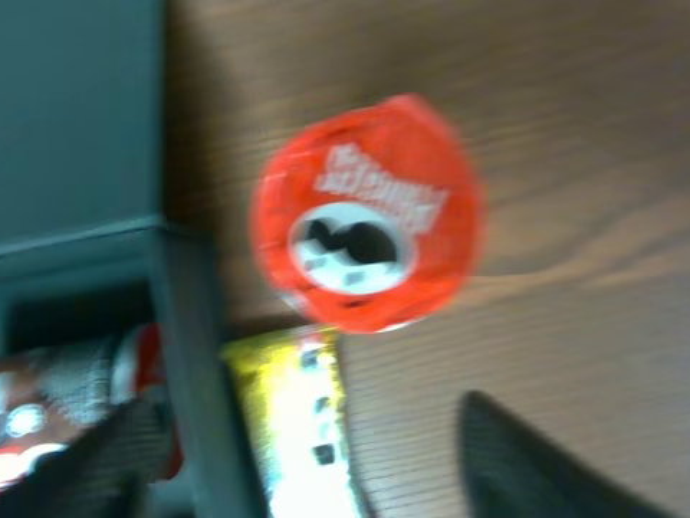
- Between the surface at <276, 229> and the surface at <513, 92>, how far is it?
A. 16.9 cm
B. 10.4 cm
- A
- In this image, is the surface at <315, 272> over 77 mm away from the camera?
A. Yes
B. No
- A
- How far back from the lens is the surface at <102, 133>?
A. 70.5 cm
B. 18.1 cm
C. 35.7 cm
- B
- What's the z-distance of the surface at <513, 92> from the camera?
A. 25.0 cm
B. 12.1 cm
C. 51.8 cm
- A
